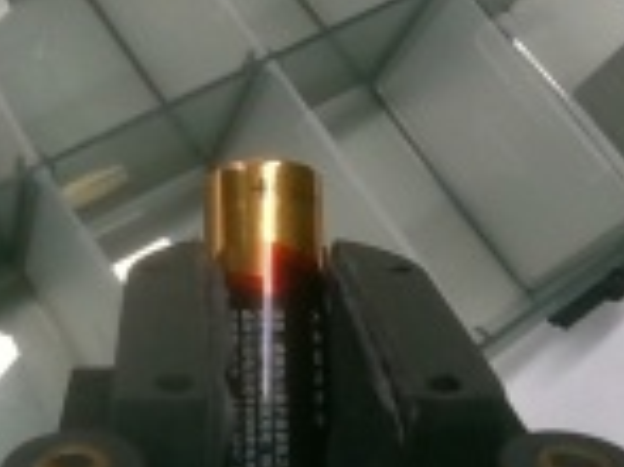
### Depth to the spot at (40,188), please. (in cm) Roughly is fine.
Estimated at 14 centimetres.

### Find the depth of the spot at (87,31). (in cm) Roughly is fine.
Estimated at 20 centimetres.

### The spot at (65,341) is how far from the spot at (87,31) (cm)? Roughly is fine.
approx 7 centimetres

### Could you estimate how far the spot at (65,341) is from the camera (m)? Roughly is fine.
I'd say 0.17 metres.

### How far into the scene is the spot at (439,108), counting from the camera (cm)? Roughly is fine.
About 21 centimetres.

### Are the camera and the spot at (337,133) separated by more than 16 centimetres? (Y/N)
Y

